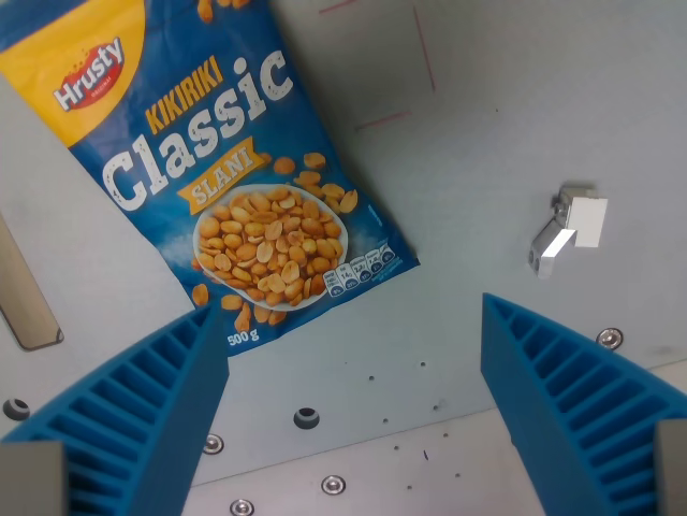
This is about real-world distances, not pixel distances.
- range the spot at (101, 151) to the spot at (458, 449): 30.1cm
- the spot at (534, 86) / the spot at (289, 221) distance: 15.7cm
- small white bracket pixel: (569, 226)
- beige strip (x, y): (27, 290)
